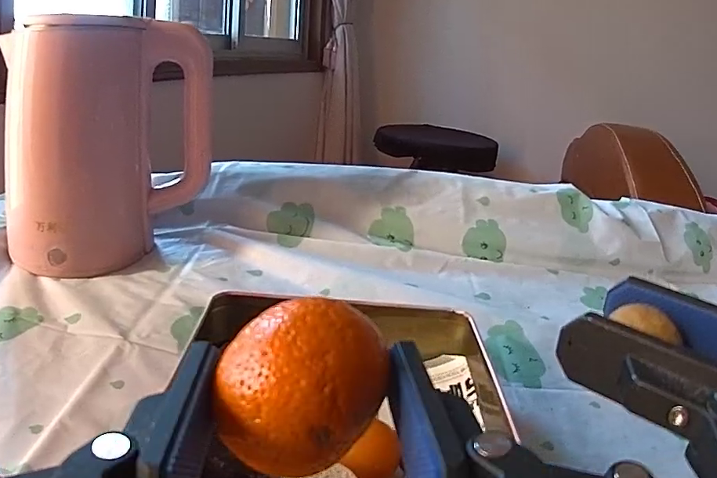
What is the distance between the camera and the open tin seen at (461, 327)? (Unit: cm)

26.1 centimetres

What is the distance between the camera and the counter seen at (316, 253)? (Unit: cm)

42.0 centimetres

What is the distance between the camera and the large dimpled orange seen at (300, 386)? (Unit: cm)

9.4 centimetres

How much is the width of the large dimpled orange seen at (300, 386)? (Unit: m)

0.036 metres

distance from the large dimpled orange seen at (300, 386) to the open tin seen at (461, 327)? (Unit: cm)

19.2 centimetres

